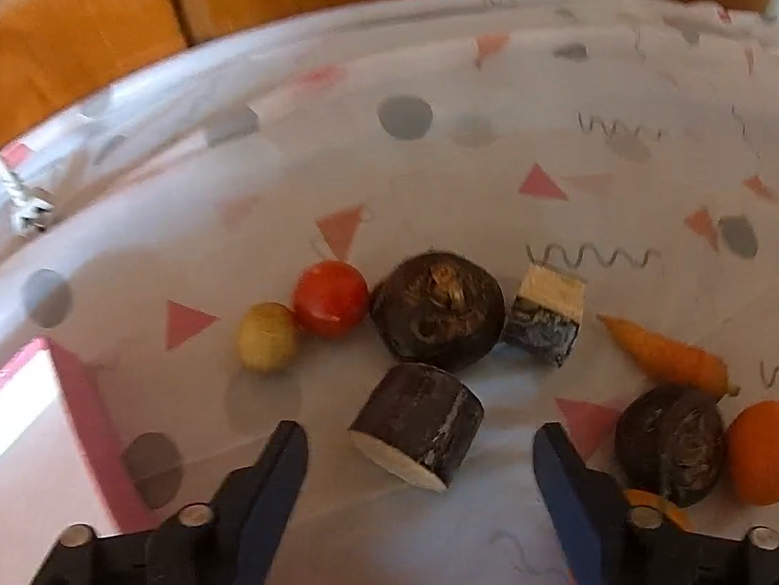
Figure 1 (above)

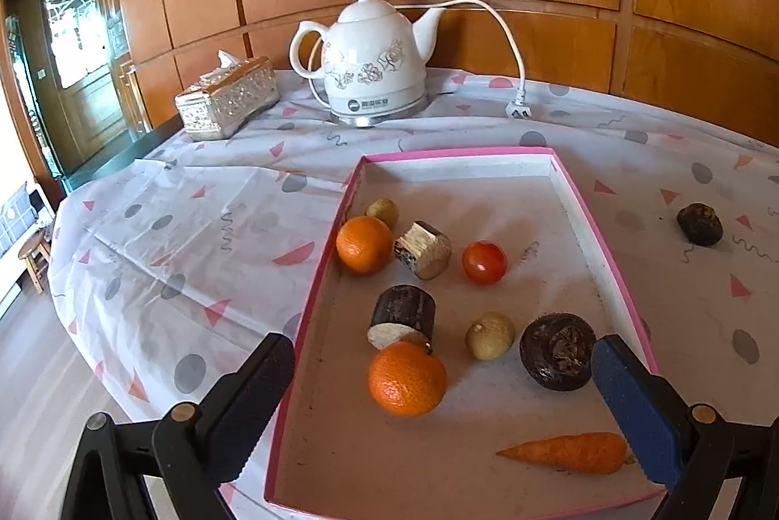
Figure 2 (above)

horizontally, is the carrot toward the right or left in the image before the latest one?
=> Right
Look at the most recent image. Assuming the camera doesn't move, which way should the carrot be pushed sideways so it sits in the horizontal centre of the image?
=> Left
